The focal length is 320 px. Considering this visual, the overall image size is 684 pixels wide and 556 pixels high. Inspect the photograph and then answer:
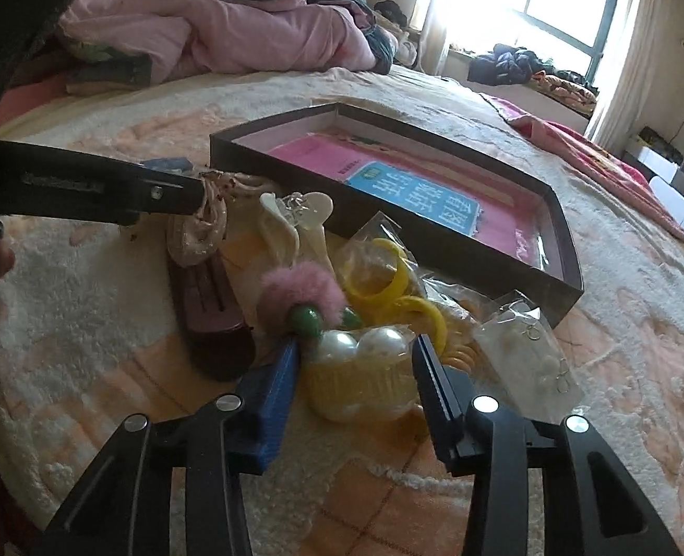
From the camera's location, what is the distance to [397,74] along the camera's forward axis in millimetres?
1144

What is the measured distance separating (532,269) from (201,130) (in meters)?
0.376

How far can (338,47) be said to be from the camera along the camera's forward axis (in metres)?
0.757

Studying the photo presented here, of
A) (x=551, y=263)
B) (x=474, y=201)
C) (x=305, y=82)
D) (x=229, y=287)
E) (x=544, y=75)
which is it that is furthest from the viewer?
(x=544, y=75)

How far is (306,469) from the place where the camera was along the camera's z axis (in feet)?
0.335

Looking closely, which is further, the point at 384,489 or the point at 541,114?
the point at 541,114

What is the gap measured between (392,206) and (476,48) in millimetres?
3103

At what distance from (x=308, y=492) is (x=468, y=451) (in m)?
0.064

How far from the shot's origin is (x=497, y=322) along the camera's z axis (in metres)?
0.141

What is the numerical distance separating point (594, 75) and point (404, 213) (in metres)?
3.594

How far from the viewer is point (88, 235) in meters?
0.163

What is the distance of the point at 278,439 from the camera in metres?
0.080

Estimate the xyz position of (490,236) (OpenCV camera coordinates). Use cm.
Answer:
(13.0, -3.5, 25.8)

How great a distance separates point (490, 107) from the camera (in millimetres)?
1018

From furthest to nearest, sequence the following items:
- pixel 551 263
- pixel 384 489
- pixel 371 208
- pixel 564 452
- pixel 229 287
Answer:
pixel 551 263, pixel 371 208, pixel 229 287, pixel 384 489, pixel 564 452

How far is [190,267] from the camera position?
15.4cm

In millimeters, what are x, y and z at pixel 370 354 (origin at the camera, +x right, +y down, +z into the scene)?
(10, 27, 110)

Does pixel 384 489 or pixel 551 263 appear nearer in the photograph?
pixel 384 489

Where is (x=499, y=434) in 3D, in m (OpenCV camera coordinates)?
(0.036, 0.037, 0.062)

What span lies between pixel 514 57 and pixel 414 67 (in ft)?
3.056

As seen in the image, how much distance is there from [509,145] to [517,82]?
226.7cm

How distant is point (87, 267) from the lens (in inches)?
5.69

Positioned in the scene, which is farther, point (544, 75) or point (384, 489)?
point (544, 75)
